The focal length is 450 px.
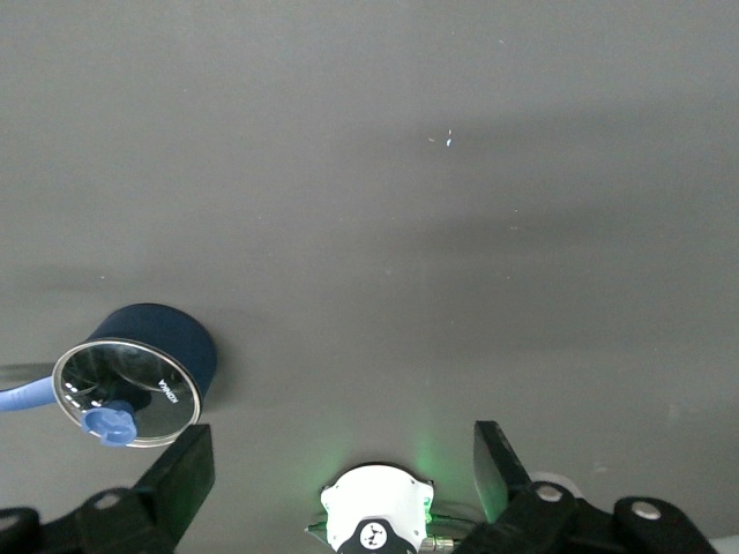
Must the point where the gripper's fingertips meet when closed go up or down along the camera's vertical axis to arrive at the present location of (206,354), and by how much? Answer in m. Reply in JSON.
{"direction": "down", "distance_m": 0.032}

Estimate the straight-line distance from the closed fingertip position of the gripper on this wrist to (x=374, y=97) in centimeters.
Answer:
37.8

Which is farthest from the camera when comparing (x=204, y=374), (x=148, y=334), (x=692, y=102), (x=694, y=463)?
(x=694, y=463)

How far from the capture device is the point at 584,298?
56.3 centimetres

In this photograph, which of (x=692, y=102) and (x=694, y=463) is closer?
(x=692, y=102)

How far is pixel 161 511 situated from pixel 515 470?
0.305ft

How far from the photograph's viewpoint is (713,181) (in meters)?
0.488

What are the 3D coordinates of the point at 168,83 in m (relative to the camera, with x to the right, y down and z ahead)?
(-0.205, -0.198, 0.444)

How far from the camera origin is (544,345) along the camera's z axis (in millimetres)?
600

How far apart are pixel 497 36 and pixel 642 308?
1.253 ft

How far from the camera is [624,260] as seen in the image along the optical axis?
536mm

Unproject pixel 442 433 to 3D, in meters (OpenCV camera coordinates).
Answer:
(0.107, 0.232, 0.684)

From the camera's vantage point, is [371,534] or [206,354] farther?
[371,534]

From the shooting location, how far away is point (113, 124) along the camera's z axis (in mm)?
464

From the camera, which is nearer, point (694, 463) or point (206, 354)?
point (206, 354)

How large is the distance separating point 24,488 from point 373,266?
73.0 centimetres

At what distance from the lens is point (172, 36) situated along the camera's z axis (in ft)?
1.391

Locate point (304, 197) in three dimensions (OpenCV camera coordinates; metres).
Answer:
(-0.077, -0.094, 0.502)

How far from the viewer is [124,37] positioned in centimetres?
42.5

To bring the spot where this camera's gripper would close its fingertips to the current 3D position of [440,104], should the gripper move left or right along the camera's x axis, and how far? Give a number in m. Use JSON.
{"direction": "right", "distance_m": 0.079}

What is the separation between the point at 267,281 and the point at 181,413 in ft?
0.635

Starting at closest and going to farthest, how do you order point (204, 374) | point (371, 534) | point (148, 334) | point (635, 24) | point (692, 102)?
point (635, 24), point (692, 102), point (148, 334), point (204, 374), point (371, 534)

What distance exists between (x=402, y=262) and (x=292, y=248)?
0.433ft

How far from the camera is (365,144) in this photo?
47.2 cm

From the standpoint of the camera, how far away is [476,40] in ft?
1.389

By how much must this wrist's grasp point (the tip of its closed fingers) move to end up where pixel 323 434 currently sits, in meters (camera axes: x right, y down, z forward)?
(-0.065, 0.173, 0.523)

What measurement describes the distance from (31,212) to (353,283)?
1.255ft
